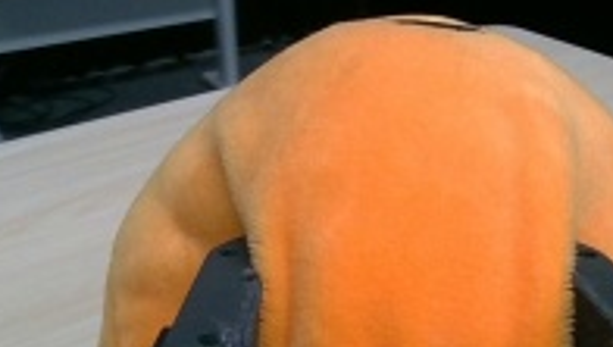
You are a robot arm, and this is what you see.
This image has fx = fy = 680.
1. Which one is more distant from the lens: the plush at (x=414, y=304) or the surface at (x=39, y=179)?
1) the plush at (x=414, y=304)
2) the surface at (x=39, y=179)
2
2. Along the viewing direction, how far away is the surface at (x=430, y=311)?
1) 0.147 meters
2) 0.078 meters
2
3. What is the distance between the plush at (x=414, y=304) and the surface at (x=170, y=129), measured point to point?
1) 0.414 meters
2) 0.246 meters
1
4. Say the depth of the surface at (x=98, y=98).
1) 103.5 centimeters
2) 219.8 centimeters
2
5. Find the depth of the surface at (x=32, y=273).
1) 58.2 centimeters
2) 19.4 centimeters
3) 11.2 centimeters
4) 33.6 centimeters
4
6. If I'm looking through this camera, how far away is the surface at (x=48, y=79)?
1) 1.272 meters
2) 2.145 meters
2
